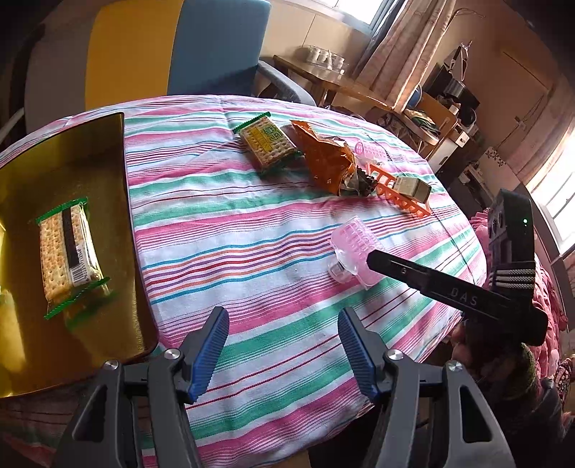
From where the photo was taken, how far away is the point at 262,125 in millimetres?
267

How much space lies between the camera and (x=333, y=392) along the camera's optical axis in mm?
141

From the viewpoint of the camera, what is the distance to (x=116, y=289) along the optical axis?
0.133m

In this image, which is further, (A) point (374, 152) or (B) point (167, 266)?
(A) point (374, 152)

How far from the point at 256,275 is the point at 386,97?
1.605 m

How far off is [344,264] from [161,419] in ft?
0.596

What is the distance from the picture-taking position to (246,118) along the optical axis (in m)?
0.325

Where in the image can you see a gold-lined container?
[72,162]

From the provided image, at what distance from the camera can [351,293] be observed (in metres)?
0.196

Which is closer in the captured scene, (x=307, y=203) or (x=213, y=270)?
(x=213, y=270)

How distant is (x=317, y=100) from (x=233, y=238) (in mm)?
863

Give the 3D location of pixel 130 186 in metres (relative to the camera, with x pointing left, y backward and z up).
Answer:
(0.161, -0.186, 0.069)

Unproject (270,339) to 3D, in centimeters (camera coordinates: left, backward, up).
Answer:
(0.9, -15.2, -6.4)

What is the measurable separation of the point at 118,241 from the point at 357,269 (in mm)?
213

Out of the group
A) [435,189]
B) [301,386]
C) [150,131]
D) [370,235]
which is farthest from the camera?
[435,189]

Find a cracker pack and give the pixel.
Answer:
(68, 252)

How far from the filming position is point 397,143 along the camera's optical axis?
529 mm

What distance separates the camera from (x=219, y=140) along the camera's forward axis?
26.9 centimetres

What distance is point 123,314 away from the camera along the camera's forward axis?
0.415ft

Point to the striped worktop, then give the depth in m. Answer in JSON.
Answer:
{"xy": [252, 223], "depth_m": 0.208}
